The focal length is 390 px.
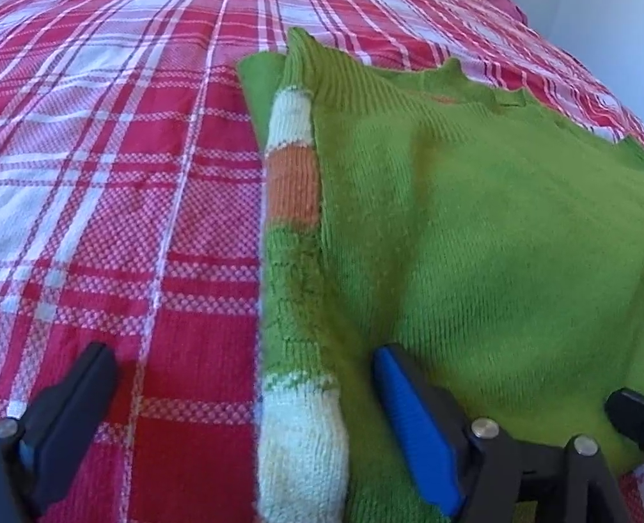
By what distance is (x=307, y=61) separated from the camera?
184mm

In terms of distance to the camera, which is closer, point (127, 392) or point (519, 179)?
point (127, 392)

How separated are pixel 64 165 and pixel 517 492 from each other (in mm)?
200

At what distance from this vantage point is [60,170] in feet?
0.475

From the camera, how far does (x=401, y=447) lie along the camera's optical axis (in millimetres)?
92

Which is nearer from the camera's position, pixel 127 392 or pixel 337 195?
pixel 127 392

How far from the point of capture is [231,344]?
0.381 ft

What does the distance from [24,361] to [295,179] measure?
0.355 ft

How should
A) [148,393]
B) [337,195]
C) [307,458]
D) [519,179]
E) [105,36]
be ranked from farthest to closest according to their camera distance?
[105,36], [519,179], [337,195], [148,393], [307,458]

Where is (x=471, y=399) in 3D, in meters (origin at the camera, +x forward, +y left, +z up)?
(0.110, -0.048, -0.042)

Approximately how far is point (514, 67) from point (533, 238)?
0.335 meters

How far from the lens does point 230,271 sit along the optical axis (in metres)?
0.134

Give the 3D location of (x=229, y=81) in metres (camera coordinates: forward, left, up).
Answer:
(0.220, 0.054, 0.112)

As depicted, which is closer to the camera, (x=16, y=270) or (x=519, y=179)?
(x=16, y=270)

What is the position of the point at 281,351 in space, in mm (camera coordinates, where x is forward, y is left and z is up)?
(97, 10, -23)

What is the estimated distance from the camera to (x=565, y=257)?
13.7cm

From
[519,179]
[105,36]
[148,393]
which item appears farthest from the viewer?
[105,36]

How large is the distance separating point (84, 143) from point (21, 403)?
13.1cm

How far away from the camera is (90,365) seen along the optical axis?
86mm

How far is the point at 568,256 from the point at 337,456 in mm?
122

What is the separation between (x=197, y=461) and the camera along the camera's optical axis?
91mm

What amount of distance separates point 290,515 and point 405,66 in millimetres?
320

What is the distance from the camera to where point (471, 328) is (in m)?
0.120
